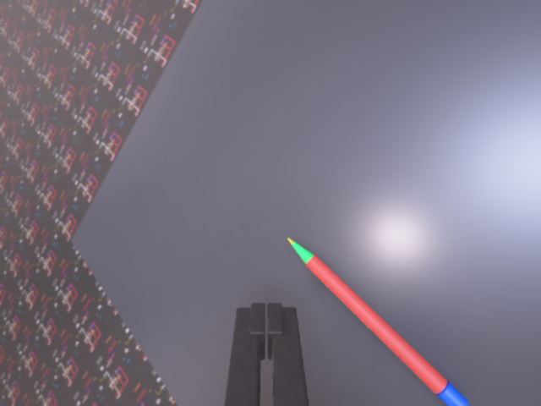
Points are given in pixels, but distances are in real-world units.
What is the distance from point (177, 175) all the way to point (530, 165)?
212 millimetres

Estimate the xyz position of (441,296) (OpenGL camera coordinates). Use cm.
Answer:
(8.5, -4.6, -13.9)

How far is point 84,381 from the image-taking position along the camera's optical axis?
122.0 cm

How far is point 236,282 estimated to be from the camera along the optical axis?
0.623 ft

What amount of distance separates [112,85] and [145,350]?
137.8cm

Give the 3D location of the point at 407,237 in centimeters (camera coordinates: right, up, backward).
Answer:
(7.2, -1.8, -14.7)

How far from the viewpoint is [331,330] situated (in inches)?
6.32

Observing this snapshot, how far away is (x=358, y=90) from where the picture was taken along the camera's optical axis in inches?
6.40

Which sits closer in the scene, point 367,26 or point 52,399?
point 367,26

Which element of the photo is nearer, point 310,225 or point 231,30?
point 310,225

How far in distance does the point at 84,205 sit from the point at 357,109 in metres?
1.461

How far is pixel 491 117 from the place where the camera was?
0.135 m

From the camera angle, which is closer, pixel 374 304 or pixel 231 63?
pixel 374 304

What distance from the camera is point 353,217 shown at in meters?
0.159

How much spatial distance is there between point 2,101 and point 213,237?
7.552ft

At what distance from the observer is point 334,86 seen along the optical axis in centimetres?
16.9

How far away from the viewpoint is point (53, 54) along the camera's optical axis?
149.7 centimetres

